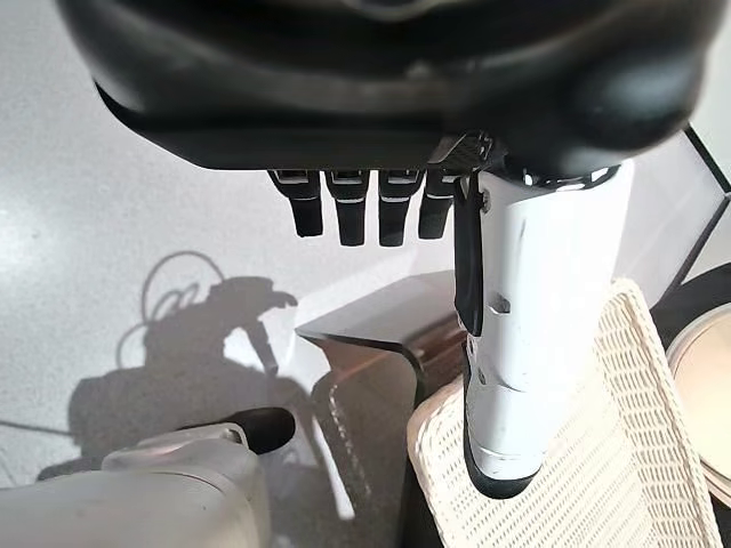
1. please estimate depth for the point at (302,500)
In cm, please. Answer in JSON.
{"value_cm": 55.0}
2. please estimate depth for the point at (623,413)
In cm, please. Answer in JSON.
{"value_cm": 44.3}
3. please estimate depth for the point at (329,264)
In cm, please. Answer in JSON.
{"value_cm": 64.4}
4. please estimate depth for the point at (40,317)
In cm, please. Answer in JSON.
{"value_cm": 45.6}
